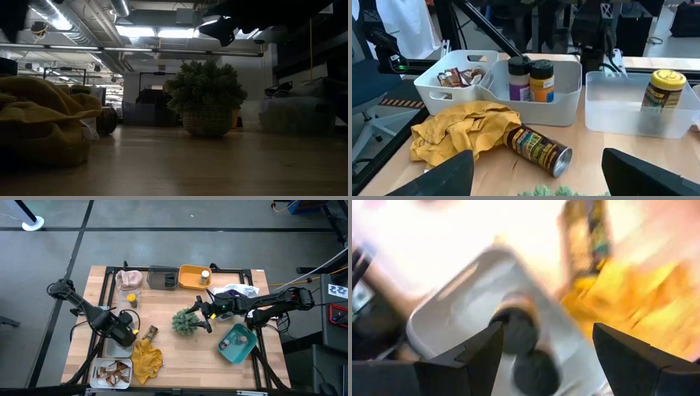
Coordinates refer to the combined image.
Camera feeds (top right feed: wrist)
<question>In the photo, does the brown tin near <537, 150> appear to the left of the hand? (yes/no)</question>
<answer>No</answer>
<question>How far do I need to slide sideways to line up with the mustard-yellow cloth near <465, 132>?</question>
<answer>Left 3.5 inches</answer>
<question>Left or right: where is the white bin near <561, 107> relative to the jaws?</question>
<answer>Right</answer>
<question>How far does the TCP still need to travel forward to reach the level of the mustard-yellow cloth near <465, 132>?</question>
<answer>About 9.8 inches</answer>
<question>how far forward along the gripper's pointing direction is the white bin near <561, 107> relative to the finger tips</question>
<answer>About 12.4 inches</answer>
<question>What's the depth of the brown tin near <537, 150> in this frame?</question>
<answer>About 14.1 inches</answer>
